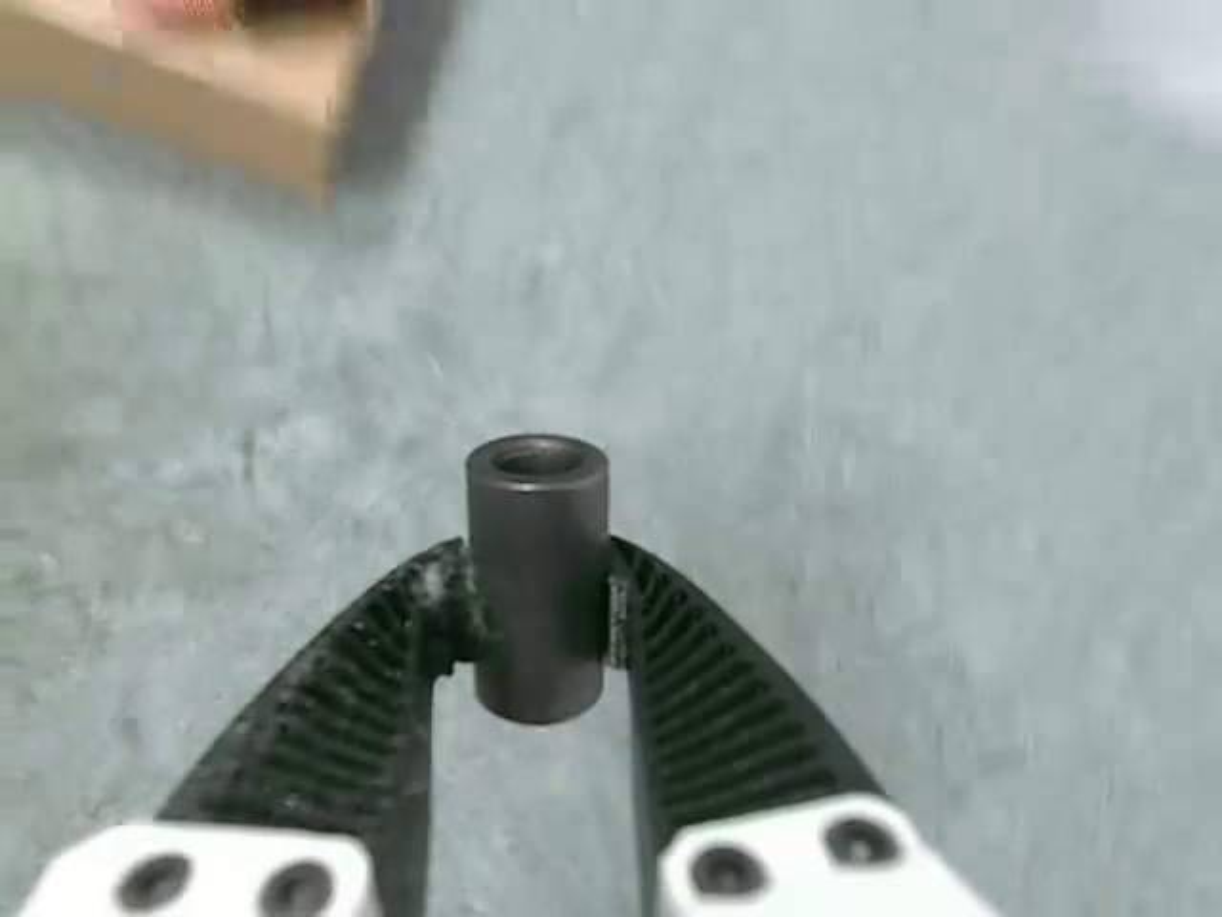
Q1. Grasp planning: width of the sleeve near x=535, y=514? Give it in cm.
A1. 1.7

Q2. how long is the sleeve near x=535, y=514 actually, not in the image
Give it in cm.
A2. 3.9

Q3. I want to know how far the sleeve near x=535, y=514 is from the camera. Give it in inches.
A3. 4.2

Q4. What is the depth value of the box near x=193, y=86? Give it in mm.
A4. 226

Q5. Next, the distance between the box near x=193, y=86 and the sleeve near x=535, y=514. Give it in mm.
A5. 185

